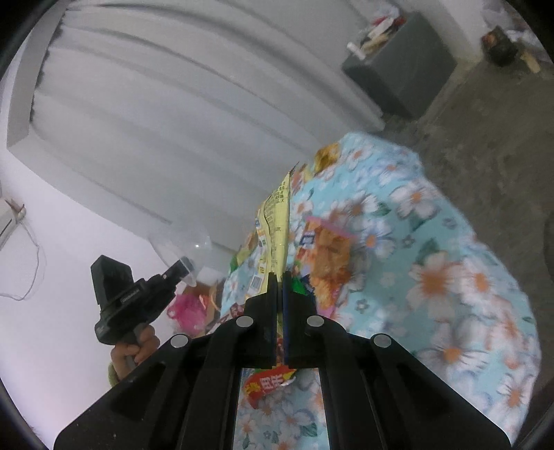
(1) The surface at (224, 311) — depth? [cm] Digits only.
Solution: 57.2
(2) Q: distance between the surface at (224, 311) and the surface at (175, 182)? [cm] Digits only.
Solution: 87.8
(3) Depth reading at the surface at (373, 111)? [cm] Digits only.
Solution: 100.1
